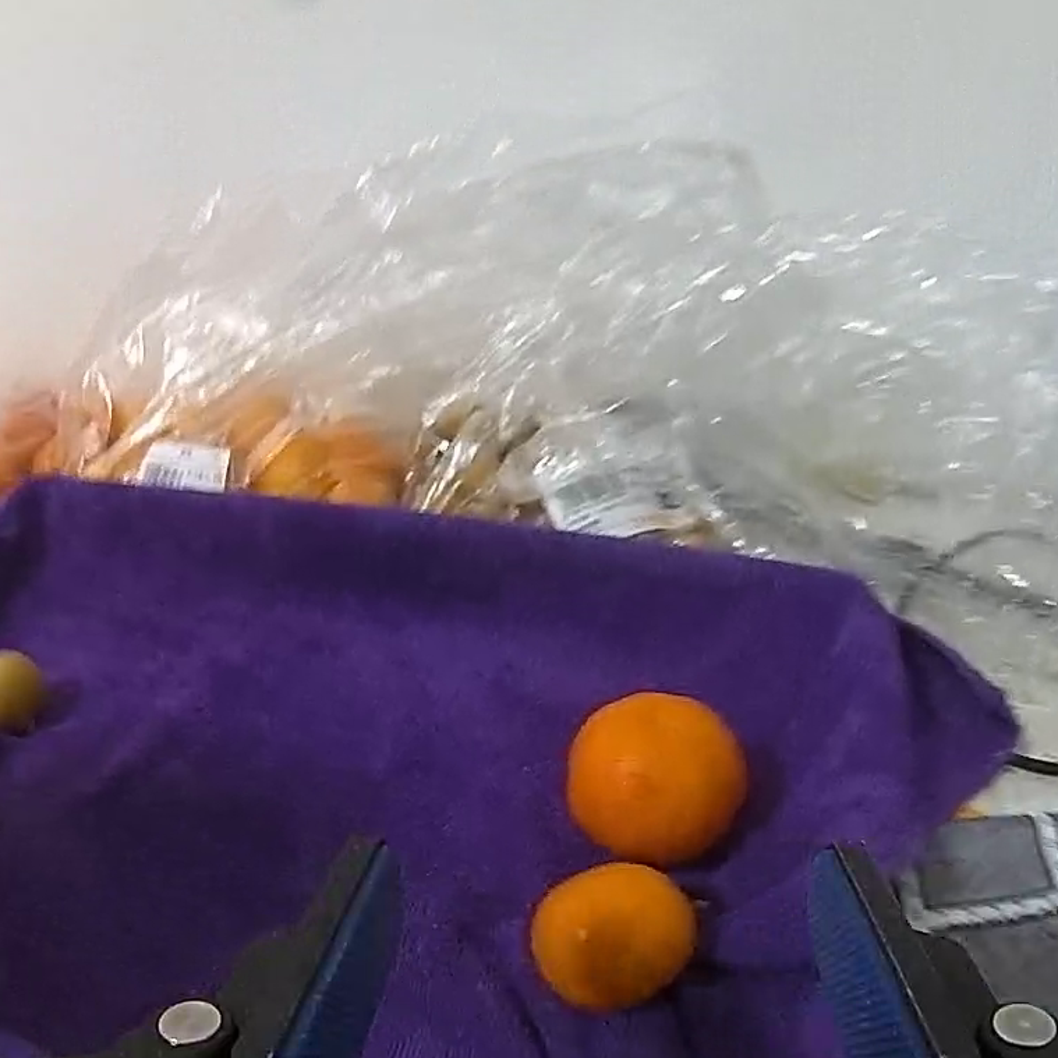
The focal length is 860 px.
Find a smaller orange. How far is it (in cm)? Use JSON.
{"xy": [615, 930], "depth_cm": 16.2}
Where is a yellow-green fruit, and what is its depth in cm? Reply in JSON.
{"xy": [11, 685], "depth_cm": 22.3}
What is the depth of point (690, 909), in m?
0.169
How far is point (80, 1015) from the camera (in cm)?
15.8
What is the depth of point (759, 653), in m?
0.248
